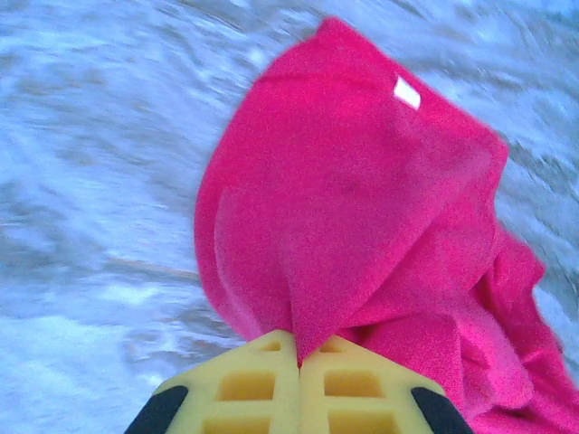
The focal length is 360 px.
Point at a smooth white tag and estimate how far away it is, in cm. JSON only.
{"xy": [406, 91], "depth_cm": 34.6}
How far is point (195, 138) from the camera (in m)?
0.296
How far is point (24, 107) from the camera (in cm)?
26.8
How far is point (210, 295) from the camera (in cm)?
25.6
